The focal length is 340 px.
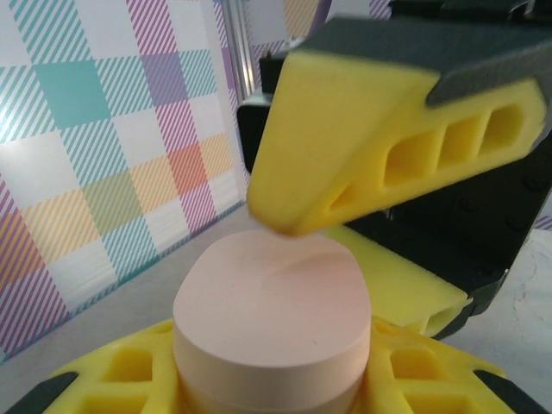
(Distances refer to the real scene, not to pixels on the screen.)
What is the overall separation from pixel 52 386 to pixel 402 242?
117mm

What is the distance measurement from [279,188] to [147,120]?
60.5 centimetres

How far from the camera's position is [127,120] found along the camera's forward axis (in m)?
0.575

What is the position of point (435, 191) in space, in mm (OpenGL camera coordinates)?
(63, 7, -130)

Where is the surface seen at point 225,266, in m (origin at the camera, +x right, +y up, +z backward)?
(-0.010, -0.013, -0.074)

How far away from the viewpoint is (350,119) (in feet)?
0.197

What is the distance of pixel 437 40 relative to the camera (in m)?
0.063

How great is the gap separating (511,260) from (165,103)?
0.631 meters

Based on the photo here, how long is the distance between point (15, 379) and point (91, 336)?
0.286 ft

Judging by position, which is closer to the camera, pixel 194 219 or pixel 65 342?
pixel 65 342

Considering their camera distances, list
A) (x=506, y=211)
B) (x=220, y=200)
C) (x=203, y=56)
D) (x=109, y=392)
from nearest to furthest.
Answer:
(x=109, y=392), (x=506, y=211), (x=203, y=56), (x=220, y=200)

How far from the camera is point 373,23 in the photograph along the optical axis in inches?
2.94

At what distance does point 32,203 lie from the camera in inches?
18.31

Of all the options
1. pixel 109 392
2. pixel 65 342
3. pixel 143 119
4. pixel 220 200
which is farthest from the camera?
pixel 220 200

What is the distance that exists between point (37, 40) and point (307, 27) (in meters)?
0.474

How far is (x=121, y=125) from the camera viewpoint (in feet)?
1.858

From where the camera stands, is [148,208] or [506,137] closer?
[506,137]

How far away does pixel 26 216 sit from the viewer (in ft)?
1.511

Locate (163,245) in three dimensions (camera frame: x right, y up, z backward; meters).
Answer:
(-0.210, -0.073, -0.659)

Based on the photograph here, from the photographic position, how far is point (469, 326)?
1.227 feet

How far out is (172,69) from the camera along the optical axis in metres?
0.641

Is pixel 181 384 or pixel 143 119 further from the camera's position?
pixel 143 119

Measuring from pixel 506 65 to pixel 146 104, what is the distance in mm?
626
